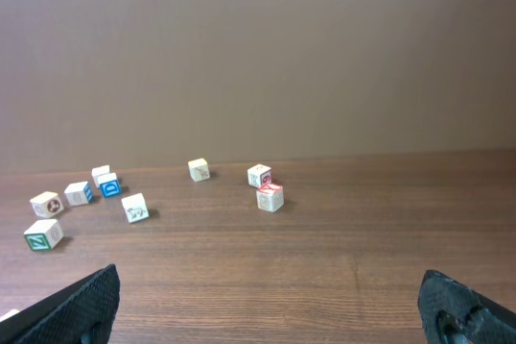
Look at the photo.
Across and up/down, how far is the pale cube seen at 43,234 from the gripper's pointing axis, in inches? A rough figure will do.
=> Move the gripper 12 inches to the left and 7 inches down.
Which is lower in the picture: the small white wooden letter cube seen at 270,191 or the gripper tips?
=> The gripper tips are lower in the picture.
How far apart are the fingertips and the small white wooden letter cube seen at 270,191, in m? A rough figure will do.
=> Around 0.37 metres, I'd say.
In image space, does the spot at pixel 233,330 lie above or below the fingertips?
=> The spot at pixel 233,330 appears below the fingertips in the picture.
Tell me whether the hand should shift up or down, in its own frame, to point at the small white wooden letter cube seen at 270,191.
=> Move down.
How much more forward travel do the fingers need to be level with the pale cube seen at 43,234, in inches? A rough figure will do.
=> Close to 11 inches.
